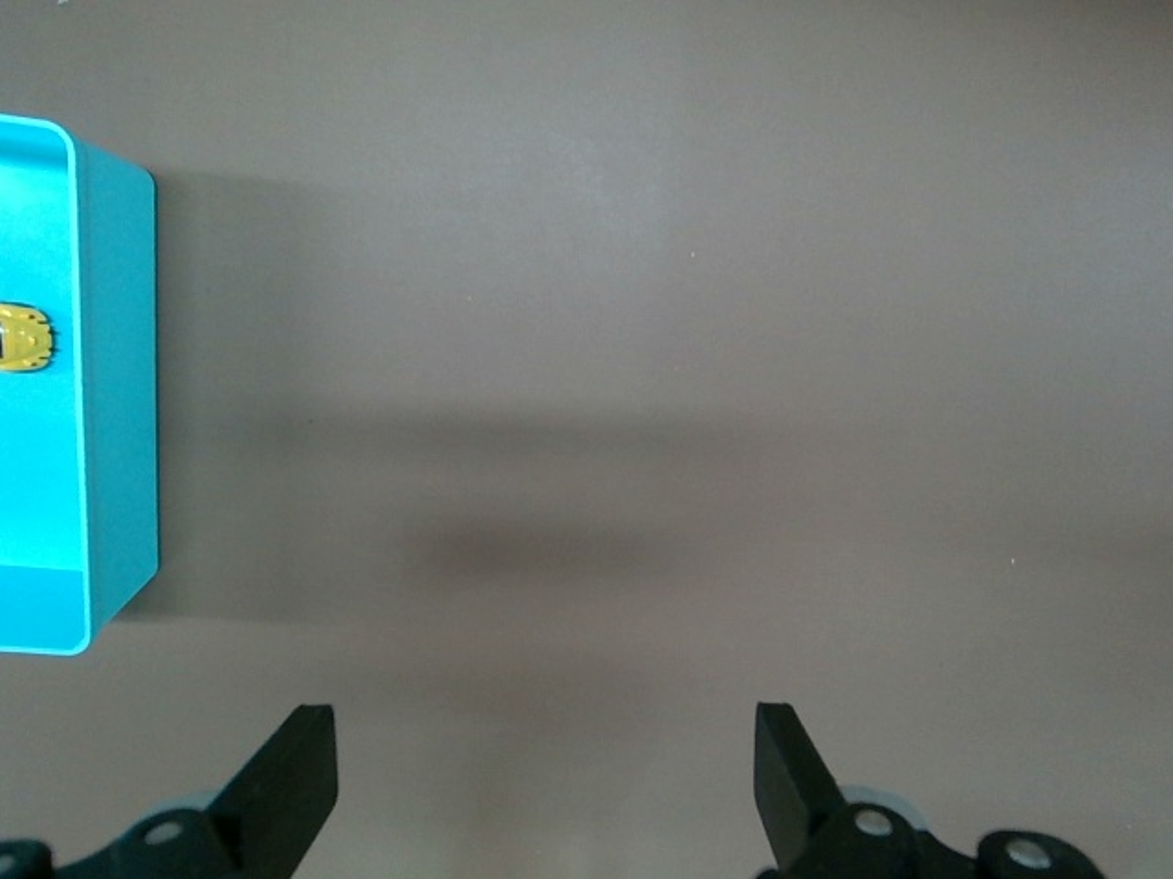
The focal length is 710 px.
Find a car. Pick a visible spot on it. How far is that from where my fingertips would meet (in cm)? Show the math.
Where the fingertips would meet: pixel (547, 715), depth: about 16.4 cm
Car: pixel (22, 337), depth: about 49.1 cm
Ahead = object depth - fingertip depth = 49.1 - 16.4 = 32.7 cm
Right of the fingertips: about -38.7 cm
Down from the fingertips: about -13.9 cm
Distance = sqrt(ahead^2 + right^2 + down^2) = sqrt(32.7^2 + (-38.7)^2 + (-13.9)^2) = 52.5 cm
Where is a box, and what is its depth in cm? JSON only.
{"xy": [116, 385], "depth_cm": 45.4}
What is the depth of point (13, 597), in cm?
50.3
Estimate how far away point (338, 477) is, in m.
0.542
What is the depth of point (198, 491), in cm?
53.8
